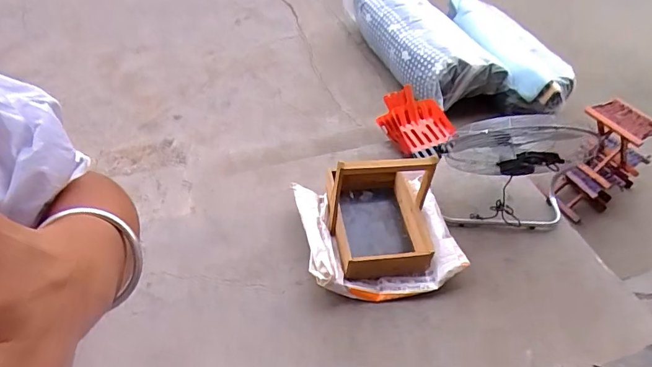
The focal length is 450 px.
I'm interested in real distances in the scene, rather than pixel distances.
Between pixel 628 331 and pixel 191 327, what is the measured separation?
1.466 m

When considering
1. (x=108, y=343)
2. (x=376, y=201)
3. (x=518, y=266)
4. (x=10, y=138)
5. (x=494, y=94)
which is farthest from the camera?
(x=494, y=94)

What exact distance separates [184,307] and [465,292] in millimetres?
980

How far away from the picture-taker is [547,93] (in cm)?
226.3

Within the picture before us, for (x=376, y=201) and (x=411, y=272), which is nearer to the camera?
(x=411, y=272)

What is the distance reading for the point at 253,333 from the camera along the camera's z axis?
1481mm

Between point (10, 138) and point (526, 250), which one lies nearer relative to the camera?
point (10, 138)

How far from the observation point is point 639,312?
1.573 metres

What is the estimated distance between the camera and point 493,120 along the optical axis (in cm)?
143.7

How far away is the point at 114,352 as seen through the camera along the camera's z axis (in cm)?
139.6

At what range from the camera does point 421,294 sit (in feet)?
5.137

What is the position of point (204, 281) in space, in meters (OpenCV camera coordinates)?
(-0.437, 0.352, 1.616)

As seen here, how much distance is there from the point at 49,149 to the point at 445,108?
8.068 feet

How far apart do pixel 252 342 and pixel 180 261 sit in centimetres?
45.8

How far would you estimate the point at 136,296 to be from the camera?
154.7 centimetres

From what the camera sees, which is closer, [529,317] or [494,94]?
[529,317]

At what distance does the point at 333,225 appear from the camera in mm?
1717

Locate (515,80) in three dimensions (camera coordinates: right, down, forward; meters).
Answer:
(1.021, -0.556, 2.414)

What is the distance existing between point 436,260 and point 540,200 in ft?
2.100

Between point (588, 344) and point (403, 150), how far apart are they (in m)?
1.226

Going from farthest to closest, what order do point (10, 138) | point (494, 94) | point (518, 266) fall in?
point (494, 94) > point (518, 266) > point (10, 138)

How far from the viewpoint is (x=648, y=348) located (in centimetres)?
145.4

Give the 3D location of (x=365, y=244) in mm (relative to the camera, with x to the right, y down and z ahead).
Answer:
(156, 239, 1751)
